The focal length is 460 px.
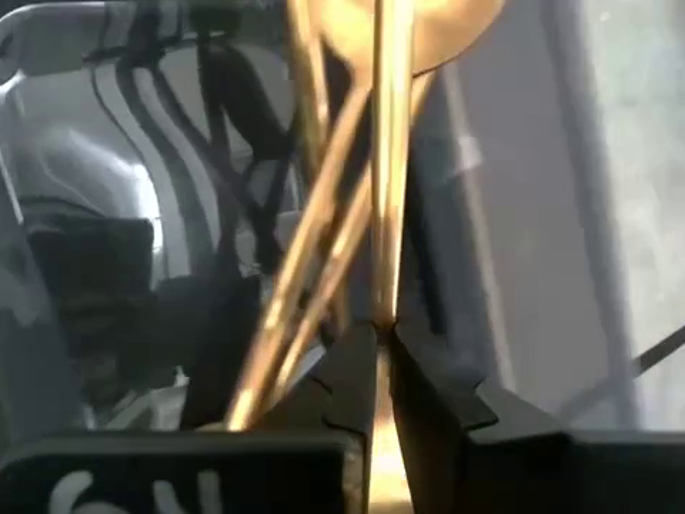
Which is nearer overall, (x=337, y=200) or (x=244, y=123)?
(x=337, y=200)

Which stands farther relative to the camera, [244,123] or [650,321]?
[650,321]

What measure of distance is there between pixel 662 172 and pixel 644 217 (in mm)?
228

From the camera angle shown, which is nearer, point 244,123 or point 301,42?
point 301,42

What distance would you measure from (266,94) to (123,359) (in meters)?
0.097

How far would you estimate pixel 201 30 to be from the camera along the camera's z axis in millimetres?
148

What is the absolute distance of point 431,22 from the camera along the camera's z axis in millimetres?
104

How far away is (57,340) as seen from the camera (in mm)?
129

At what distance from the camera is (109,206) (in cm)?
13.6

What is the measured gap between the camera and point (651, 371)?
175.4 cm

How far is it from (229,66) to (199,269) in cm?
6.8

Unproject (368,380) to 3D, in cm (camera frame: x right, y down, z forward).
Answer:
(0.4, 2.0, 7.3)

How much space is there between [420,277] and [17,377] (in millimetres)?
132

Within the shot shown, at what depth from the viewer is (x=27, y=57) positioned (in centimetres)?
12.6

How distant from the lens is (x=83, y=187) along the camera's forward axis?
0.436ft

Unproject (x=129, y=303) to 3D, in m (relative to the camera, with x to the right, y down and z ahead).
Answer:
(-0.064, 0.014, 0.139)

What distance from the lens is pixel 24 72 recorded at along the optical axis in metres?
0.126
